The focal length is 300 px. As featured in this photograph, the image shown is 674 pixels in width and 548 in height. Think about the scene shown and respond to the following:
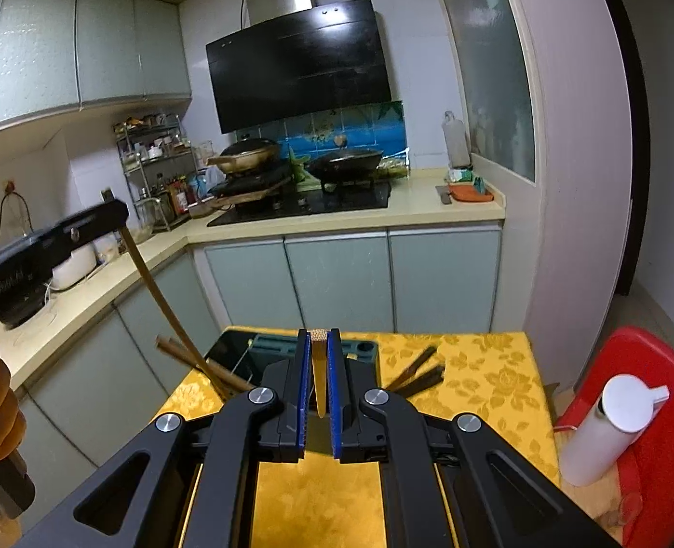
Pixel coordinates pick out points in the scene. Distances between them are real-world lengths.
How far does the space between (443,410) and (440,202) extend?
74.0 centimetres

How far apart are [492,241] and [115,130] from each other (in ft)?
5.47

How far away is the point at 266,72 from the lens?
43.49 inches

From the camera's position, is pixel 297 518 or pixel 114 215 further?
pixel 297 518

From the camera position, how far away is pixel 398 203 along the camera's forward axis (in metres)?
1.00

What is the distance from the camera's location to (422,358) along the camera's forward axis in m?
0.22

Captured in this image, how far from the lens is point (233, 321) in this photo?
1.29m

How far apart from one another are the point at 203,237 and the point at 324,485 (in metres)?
1.02

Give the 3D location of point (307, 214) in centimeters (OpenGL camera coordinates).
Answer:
(-10.3, 21.0, -103.9)

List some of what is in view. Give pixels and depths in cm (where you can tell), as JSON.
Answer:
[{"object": "white thermos", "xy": [605, 432]}, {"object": "red chair", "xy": [652, 380]}, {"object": "short wooden chopstick", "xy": [319, 375]}, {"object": "holder", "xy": [364, 350], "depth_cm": 32.0}, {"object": "yellow floral cloth", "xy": [480, 384], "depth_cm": 41.8}]

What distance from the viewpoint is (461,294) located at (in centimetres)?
99.5

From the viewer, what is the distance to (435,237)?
913 millimetres

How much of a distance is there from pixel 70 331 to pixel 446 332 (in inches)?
50.36

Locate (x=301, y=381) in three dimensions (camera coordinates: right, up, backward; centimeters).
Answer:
(-1.1, -3.3, -8.7)

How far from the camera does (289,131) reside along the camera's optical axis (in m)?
1.36

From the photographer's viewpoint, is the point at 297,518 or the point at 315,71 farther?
the point at 315,71

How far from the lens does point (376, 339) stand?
0.57 metres

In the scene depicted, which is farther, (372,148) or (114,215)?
(372,148)
